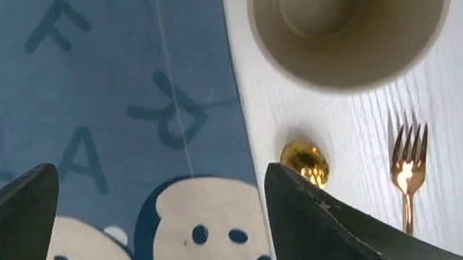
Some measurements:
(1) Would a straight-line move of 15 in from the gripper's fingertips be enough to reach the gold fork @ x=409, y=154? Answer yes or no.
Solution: Yes
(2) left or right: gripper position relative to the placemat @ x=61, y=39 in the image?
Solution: Right
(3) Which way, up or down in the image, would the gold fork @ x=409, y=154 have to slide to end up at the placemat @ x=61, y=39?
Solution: Up
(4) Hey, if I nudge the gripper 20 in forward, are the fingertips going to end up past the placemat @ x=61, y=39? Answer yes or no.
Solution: Yes
